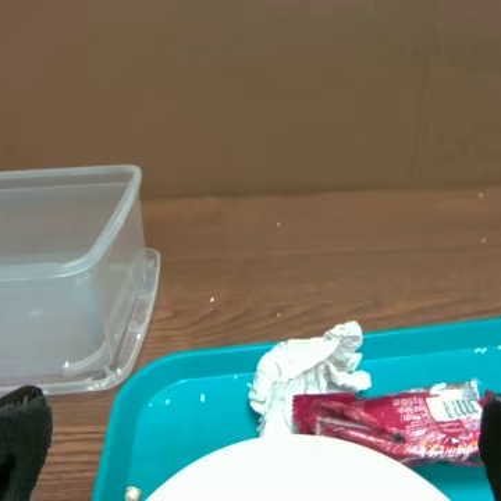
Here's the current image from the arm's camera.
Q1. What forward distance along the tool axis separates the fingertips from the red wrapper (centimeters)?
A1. I'd say 12.8 cm.

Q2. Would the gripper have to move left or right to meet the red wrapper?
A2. Confirmed: right.

